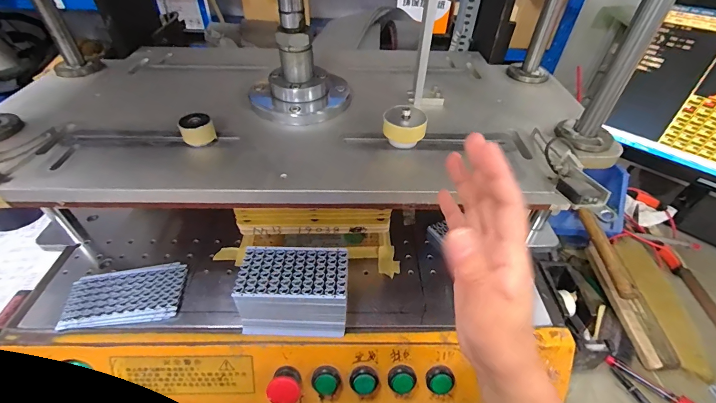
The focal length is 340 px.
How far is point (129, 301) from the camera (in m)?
0.408
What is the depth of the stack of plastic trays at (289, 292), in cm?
38.6
